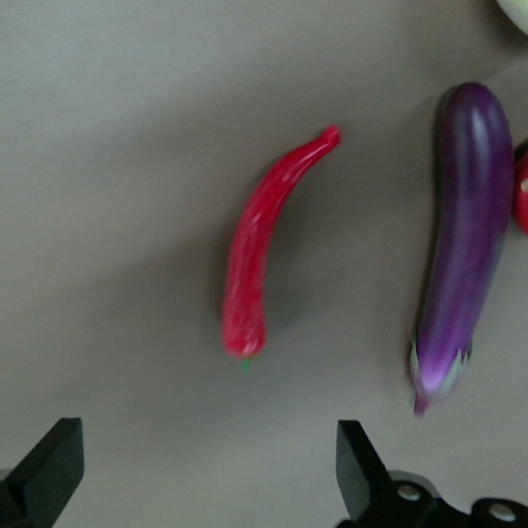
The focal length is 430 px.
Q: Please say whether the purple eggplant @ (475,150) appears left or right of the red chili @ (243,312) in the photo.
A: right
Q: As seen in this image, should the gripper go down or up to line up with the purple eggplant @ (475,150)?
A: up
Q: Tell me whether the red chili @ (243,312) needs to go down or up in the image to reach the purple eggplant @ (475,150).
A: up
